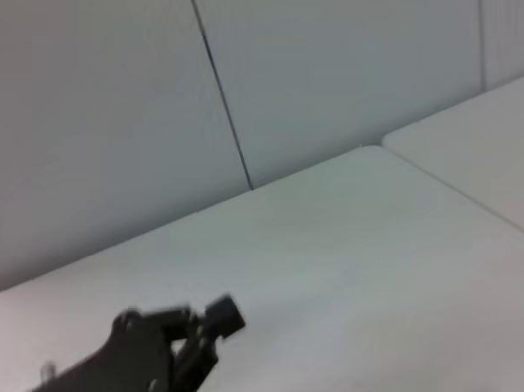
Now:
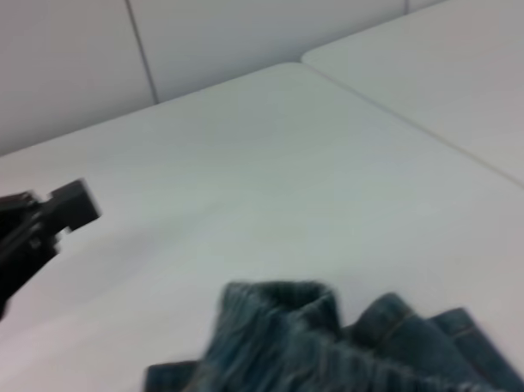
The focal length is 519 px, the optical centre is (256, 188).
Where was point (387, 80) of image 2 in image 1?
[467, 164]
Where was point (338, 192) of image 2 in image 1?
[424, 285]
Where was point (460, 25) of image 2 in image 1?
out of view
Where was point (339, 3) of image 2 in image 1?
[416, 88]
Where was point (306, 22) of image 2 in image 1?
[385, 107]
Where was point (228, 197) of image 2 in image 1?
[322, 287]
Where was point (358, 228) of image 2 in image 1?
[446, 324]
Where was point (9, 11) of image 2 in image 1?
[130, 122]
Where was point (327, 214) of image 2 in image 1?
[415, 309]
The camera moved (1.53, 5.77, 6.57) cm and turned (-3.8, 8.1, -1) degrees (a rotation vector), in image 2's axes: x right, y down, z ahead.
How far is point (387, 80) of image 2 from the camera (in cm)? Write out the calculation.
Match in image 1: (467, 164)
Lens distortion: small
Corrected for the turn = (467, 164) rotated by (3.8, -8.1, 1) degrees = (387, 134)
Shift in y = 134 - 80 = 54 px
Pixels from centre = 134 - 188 = -54 px
Depth = (focal length × move down - pixels from centre × move ahead) / shift = (519 × 5.77 - (-54) × 6.57) / 54 = (2994.63 - (-354.78)) / 54 = 3349.41 / 54 = 62.0 cm
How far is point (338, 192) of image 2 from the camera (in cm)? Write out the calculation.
Match in image 1: (424, 285)
Lens distortion: small
Corrected for the turn = (424, 285) rotated by (3.8, -8.1, 1) degrees = (343, 249)
Shift in y = 249 - 192 = 57 px
Pixels from centre = 249 - 188 = 61 px
Depth = (focal length × move down - pixels from centre × move ahead) / shift = (519 × 5.77 - 61 × 6.57) / 57 = (2994.63 - 400.77) / 57 = 2593.86 / 57 = 45.5 cm
